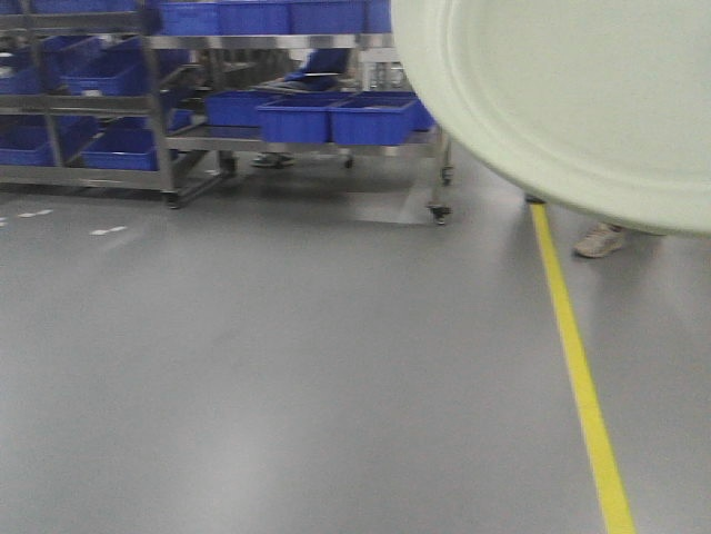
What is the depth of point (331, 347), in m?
1.77
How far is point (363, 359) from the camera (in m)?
1.68
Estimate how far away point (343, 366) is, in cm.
167.5
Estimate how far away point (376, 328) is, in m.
1.86
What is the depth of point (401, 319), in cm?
193.1
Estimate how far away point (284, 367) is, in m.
1.66
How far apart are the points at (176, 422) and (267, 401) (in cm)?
24.3
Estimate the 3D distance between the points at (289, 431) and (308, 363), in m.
0.31
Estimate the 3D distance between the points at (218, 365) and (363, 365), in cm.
44.9
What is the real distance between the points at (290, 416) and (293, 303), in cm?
62.6
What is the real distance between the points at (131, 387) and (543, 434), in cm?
113.5
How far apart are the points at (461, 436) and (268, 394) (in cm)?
53.9
